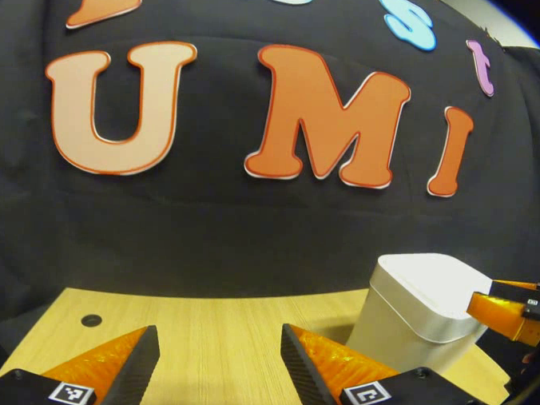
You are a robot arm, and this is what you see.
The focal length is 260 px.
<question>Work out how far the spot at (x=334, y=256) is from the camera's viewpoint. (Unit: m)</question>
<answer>0.63 m.</answer>
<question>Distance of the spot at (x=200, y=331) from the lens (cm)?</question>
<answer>48 cm.</answer>
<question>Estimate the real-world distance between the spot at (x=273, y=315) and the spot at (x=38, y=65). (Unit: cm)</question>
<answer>86 cm.</answer>
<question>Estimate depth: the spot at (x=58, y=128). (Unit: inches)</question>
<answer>14 in.</answer>
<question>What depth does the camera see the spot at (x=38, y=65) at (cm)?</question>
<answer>29 cm.</answer>
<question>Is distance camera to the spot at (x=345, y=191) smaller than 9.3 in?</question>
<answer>No.</answer>
